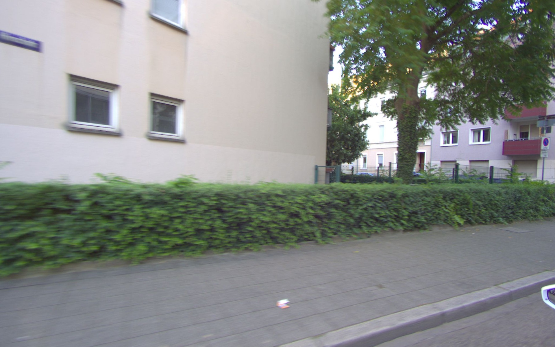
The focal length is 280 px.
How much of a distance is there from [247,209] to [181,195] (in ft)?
3.54

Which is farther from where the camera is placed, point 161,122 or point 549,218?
point 549,218

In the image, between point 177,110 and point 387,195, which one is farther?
point 177,110

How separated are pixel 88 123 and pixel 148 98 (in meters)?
1.63

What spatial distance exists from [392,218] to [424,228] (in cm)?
119

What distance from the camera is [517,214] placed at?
9.21 m

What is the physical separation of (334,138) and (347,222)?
51.0 ft

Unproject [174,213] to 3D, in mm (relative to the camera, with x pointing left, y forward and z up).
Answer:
(1586, 4306, -546)

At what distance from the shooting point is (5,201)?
11.3 ft

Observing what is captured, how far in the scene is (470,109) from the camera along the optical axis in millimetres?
12176

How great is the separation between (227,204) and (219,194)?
0.19 meters

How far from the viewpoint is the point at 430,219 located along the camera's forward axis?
718 cm

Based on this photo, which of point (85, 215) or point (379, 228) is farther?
point (379, 228)

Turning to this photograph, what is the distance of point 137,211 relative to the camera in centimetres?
413

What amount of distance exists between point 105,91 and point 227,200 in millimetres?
4028

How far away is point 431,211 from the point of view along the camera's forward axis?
282 inches

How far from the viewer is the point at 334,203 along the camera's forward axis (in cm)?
579

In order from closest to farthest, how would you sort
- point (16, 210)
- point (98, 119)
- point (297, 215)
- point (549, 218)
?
point (16, 210)
point (297, 215)
point (98, 119)
point (549, 218)

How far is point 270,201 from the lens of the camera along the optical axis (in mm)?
4984

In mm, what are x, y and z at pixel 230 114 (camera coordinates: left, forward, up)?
(1520, 8786, 1810)

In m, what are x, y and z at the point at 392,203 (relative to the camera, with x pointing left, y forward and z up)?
(-2.57, 6.46, -0.61)

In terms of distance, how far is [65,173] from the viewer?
223 inches

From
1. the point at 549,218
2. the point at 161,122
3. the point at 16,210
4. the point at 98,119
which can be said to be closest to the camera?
the point at 16,210
